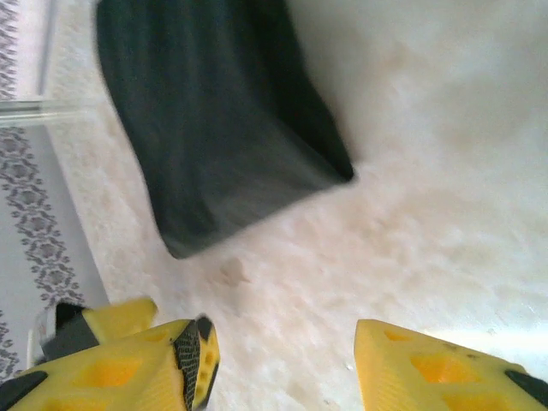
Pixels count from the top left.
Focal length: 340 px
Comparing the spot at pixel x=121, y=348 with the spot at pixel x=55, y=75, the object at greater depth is the spot at pixel x=55, y=75.
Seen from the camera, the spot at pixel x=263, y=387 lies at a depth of thirty-two centimetres.
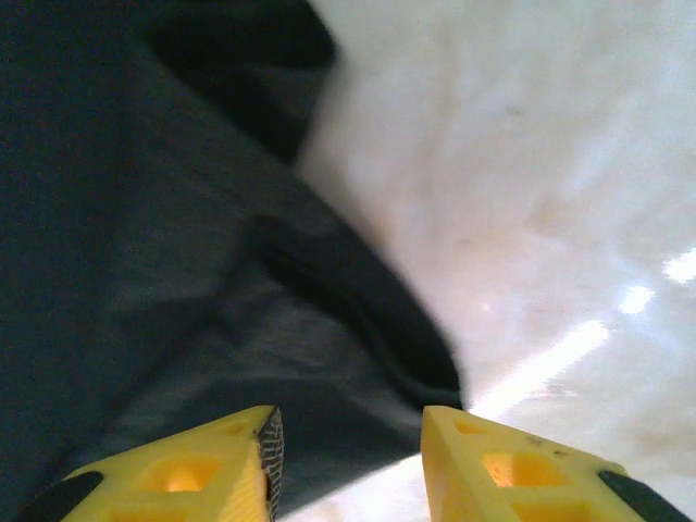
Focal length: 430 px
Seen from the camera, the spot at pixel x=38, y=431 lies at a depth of eighteen centimetres.
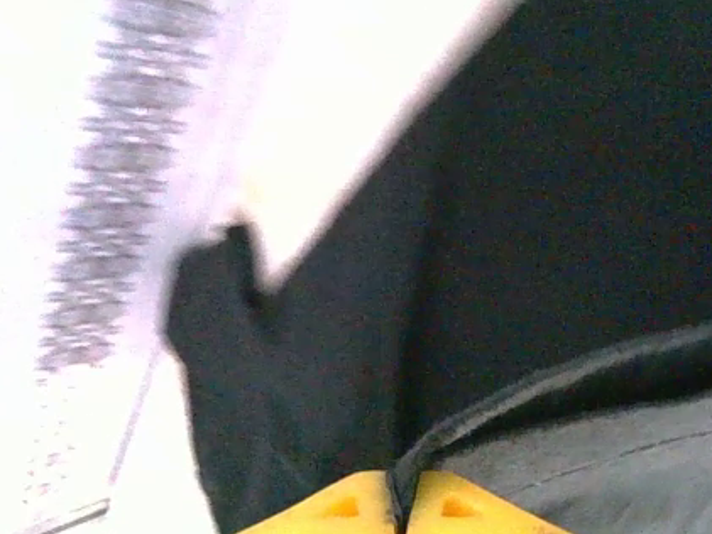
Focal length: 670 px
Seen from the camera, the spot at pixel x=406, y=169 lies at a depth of forty centimetres.
